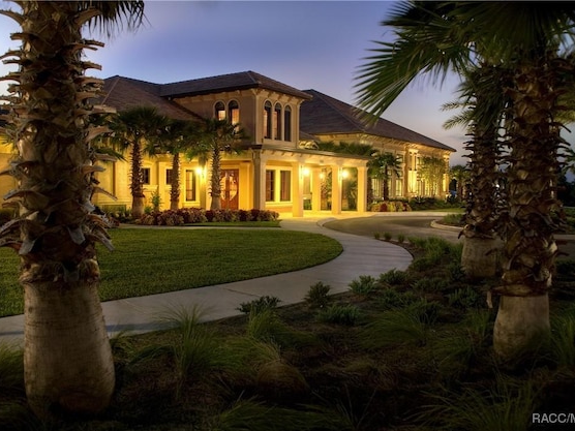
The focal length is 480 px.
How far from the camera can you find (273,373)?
138 inches

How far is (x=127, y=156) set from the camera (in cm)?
2320

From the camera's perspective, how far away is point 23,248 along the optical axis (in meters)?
2.77

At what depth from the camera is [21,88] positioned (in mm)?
2873

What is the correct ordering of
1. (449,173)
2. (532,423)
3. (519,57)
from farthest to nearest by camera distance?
(449,173)
(519,57)
(532,423)

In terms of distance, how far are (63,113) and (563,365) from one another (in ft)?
12.6

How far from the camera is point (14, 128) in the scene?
3.23 metres

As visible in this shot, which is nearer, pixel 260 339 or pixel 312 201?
pixel 260 339

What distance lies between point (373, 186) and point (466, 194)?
31.8m

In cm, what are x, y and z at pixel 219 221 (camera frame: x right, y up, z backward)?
(-298, -27, -2120)

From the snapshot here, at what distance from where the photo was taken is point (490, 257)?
739 centimetres

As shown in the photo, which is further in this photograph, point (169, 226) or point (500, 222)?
point (169, 226)

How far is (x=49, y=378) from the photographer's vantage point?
9.41 feet

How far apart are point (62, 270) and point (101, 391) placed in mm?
824

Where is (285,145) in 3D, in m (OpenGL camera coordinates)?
(-0.09, 3.90, -26.79)

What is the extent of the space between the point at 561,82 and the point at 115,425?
437 cm

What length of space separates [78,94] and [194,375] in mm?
2141

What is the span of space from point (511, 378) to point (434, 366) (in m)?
0.57

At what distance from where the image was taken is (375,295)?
6836 mm

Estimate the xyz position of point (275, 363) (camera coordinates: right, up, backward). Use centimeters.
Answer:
(-9, -109, -358)

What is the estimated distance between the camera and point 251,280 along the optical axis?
26.5 feet

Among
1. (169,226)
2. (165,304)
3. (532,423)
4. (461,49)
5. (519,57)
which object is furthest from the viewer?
(169,226)
